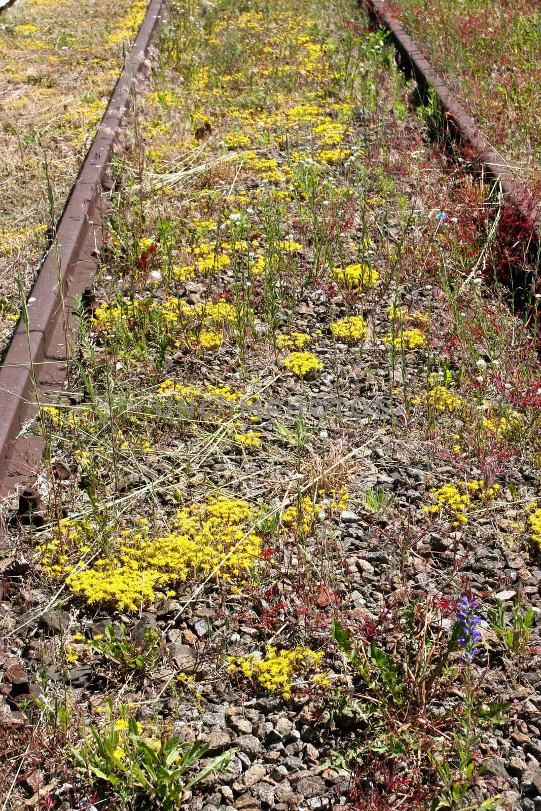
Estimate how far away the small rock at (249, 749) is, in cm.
256.8
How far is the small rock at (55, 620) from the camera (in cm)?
299.8
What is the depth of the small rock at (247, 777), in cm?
247.9
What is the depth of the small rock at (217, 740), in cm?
256.1
